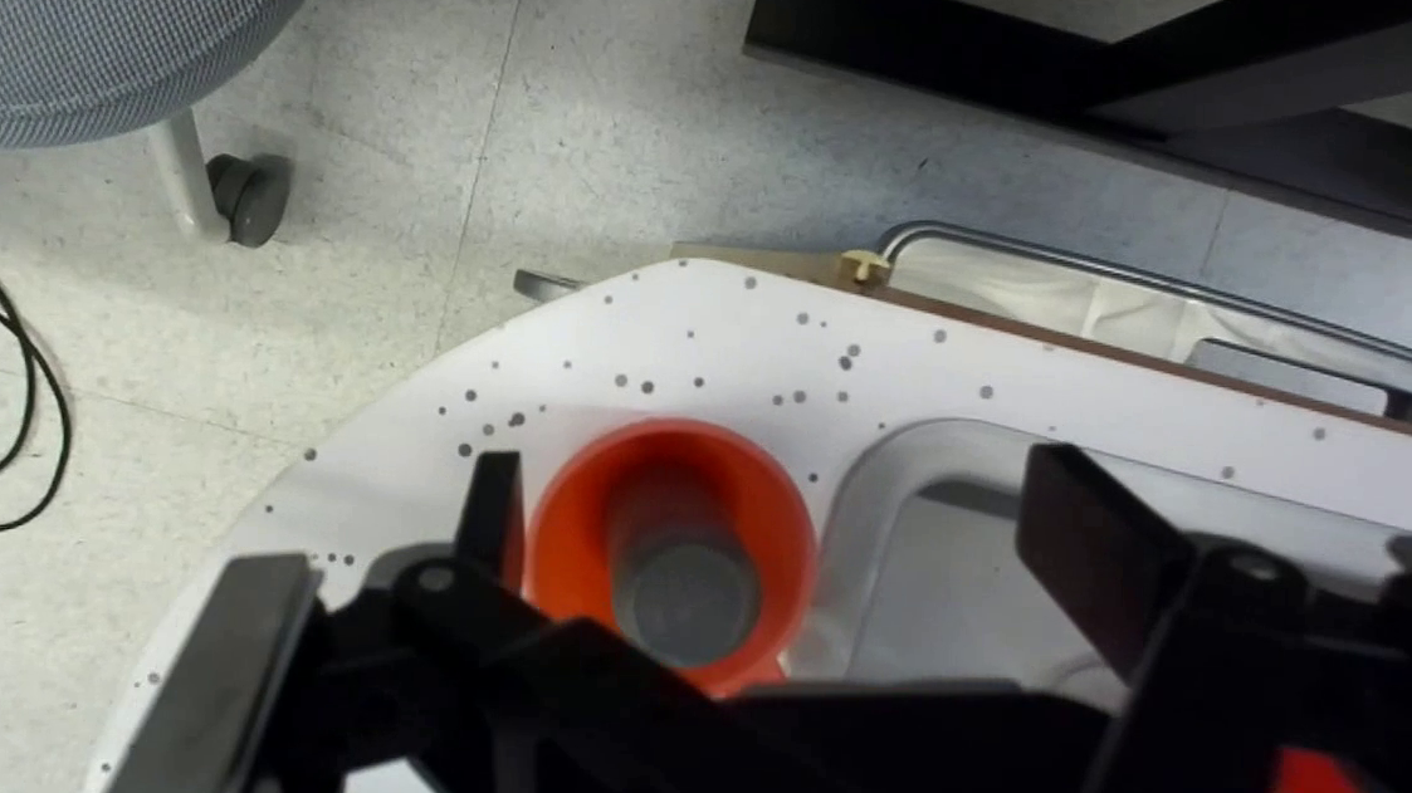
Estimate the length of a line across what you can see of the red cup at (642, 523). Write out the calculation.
Real size: about 5.4 cm
Endpoints: (553, 480), (806, 604)
Size in the image = sqrt((806 - 553)^2 + (604 - 480)^2) = 282 px
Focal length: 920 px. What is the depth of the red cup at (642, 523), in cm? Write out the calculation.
Distance from the camera = focal length * real size / size in the image = 920 * 5.4 / 282 = 17.6 cm
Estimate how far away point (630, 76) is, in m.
0.745
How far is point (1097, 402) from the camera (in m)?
0.214
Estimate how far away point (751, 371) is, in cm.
21.5
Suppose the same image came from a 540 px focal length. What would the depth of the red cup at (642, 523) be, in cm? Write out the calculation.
Distance from the camera = focal length * real size / size in the image = 540 * 5.4 / 282 = 10.3 cm
